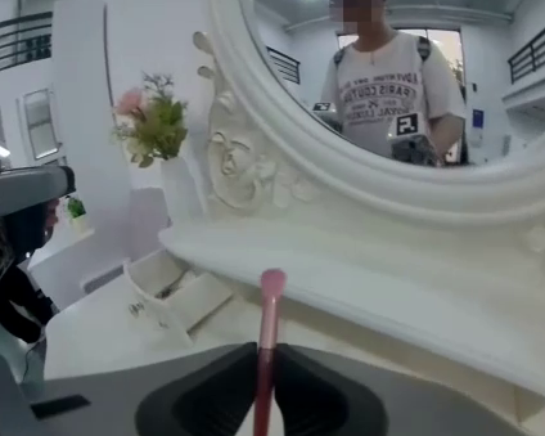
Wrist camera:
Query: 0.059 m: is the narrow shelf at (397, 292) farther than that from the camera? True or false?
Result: True
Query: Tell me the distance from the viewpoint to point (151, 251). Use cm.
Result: Roughly 63.9 cm.
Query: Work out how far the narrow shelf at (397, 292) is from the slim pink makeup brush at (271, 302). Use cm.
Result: Roughly 12.0 cm.
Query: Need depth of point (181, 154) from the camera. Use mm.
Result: Maybe 387 mm.
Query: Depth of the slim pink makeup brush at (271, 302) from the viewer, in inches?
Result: It's about 4.0 in away.
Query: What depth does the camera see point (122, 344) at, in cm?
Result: Its depth is about 19.6 cm.
